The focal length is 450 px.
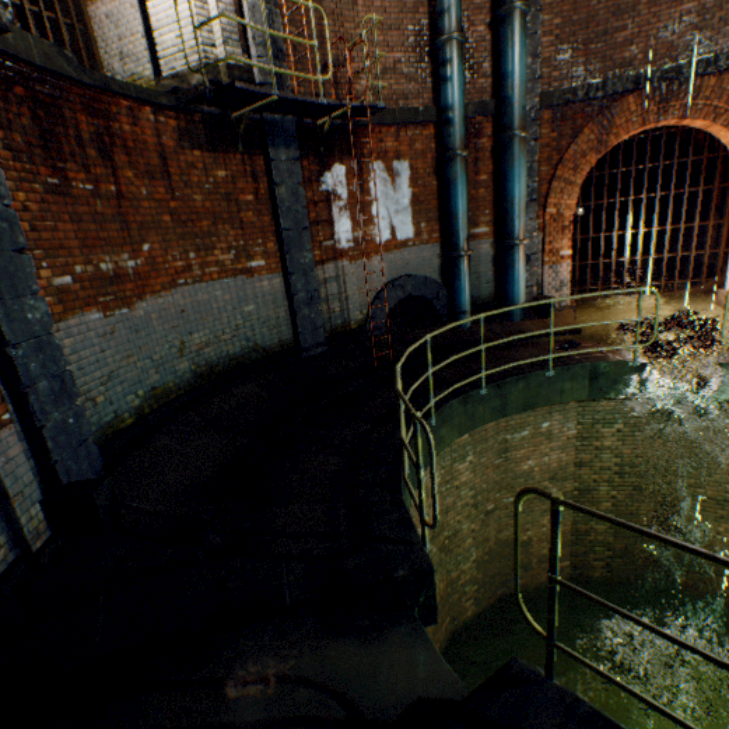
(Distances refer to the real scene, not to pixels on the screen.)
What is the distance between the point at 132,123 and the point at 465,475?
24.4 ft

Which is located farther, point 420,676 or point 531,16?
point 531,16

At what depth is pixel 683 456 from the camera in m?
8.58

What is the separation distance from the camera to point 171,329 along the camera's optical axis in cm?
651

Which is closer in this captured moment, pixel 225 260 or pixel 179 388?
pixel 179 388

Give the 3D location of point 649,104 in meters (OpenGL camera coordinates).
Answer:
(5.75, 5.21, -9.82)

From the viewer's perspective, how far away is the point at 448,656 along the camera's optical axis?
28.4 feet

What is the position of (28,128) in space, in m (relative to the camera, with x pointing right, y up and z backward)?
(-3.42, 2.39, -4.55)

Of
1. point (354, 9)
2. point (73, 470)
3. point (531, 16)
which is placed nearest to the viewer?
point (73, 470)

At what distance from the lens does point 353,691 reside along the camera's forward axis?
290 centimetres

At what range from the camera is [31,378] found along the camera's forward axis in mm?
3881

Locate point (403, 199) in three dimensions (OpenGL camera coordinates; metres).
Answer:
(0.83, 3.55, -10.13)

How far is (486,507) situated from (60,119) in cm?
871

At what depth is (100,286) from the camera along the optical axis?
532 centimetres

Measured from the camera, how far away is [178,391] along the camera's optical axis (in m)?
6.58

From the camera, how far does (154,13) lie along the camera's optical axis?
720 centimetres

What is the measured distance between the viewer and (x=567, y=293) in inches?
444

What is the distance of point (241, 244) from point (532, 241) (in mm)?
6704

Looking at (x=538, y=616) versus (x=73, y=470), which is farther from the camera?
(x=538, y=616)

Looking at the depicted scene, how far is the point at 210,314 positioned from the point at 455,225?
226 inches

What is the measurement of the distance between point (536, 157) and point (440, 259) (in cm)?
288

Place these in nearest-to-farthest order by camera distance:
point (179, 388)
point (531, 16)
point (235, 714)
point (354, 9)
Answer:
1. point (235, 714)
2. point (179, 388)
3. point (354, 9)
4. point (531, 16)

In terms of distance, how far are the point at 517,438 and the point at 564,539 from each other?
2811 millimetres
